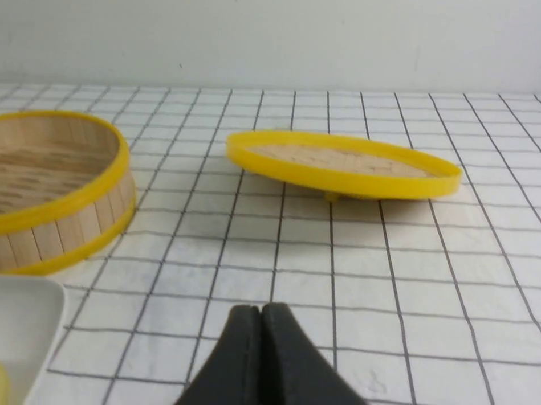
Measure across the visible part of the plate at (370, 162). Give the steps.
Actual size ≈ 19.9 cm
Edge pixels: (227, 155), (459, 182)
Apparent size = √((459 − 227)² + (182 − 155)²) = 234 px
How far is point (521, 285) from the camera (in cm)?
41.2
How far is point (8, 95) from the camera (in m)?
0.78
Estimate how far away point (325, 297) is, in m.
0.41
